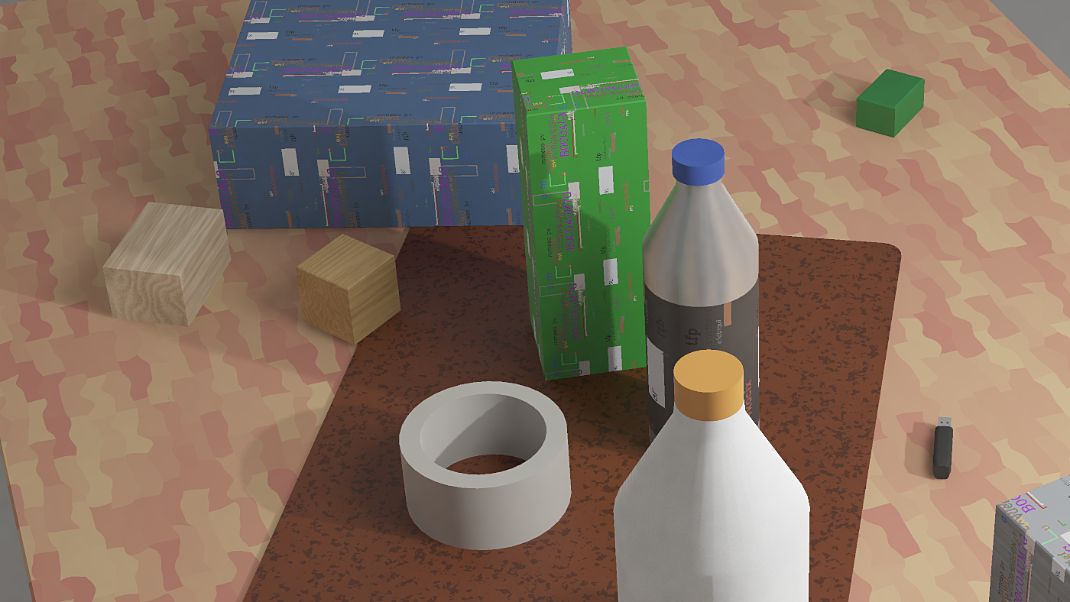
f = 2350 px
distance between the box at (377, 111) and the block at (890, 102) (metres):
0.4
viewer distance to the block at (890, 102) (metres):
1.7
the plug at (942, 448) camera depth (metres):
1.4
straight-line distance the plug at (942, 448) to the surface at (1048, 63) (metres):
0.5
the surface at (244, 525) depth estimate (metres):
1.4
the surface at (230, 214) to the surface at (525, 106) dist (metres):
0.3
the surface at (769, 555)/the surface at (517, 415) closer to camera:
surface at (769, 555)
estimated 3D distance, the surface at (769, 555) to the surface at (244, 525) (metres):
0.5
